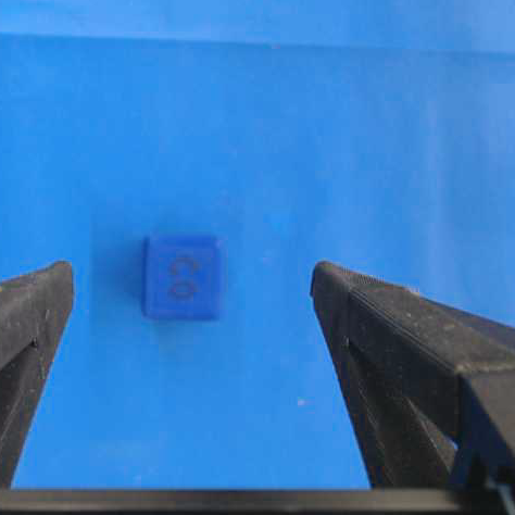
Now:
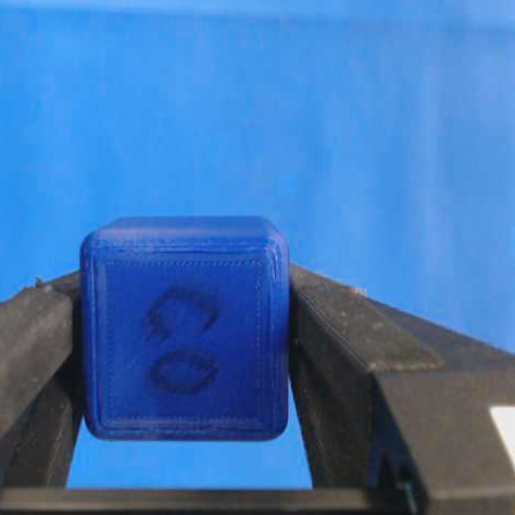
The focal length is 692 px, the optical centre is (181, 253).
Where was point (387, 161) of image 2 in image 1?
[386, 194]
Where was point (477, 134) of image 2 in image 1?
[481, 165]
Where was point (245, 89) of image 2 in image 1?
[236, 119]
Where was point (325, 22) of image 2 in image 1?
[320, 47]
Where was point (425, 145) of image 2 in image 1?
[426, 176]
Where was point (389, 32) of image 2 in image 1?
[388, 58]
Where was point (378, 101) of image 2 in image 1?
[377, 131]
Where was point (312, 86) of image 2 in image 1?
[307, 115]
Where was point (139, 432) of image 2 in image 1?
moved
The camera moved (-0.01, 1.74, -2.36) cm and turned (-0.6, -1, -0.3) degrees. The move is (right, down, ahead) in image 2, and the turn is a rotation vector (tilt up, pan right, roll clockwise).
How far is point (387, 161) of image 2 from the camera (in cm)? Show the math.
Same point in image 1: (386, 194)
Lens distortion: small
With the camera's turn undone = (386, 194) rotated by (0.6, 1, 0.3) degrees = (400, 187)
Parallax in y = 187 - 161 = 26 px
Pixels from centre = 187 - 253 = -66 px
Depth = (focal length · move down - pixels from centre · move ahead) / parallax = (692 · 1.74 - (-66) · (-2.36)) / 26 = (1204.08 - 155.76) / 26 = 1048.32 / 26 = 40.3 cm
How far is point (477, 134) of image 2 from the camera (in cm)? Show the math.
Same point in image 1: (481, 165)
Lens distortion: small
With the camera's turn undone = (481, 165) rotated by (0.6, 1, 0.3) degrees = (496, 159)
Parallax in y = 159 - 134 = 25 px
Pixels from centre = 159 - 253 = -94 px
Depth = (focal length · move down - pixels from centre · move ahead) / parallax = (692 · 1.74 - (-94) · (-2.36)) / 25 = (1204.08 - 221.84) / 25 = 982.24 / 25 = 39.3 cm
